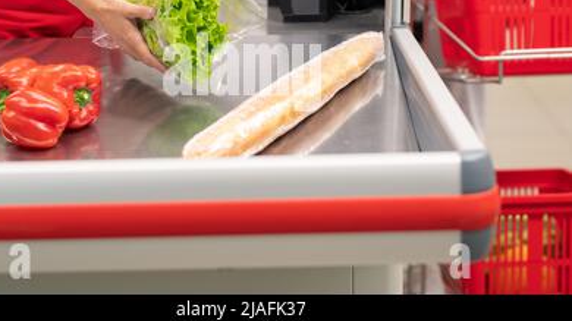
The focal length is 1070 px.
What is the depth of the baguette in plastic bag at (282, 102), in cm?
167.2
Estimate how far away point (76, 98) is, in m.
1.694
